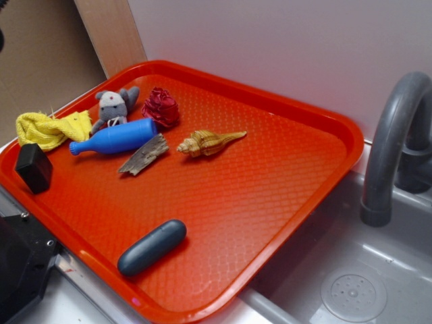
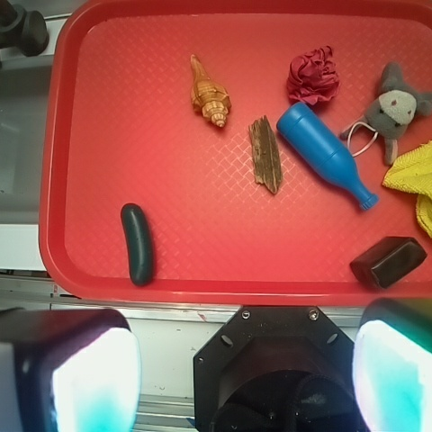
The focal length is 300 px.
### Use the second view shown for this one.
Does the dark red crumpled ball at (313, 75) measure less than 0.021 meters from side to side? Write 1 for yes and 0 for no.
0

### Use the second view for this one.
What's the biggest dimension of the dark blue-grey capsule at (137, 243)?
It's about 0.073 meters long.

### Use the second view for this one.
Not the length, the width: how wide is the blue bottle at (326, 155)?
Something like 0.033 meters.

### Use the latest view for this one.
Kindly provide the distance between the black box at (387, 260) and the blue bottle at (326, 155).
Looks like 0.100 meters.

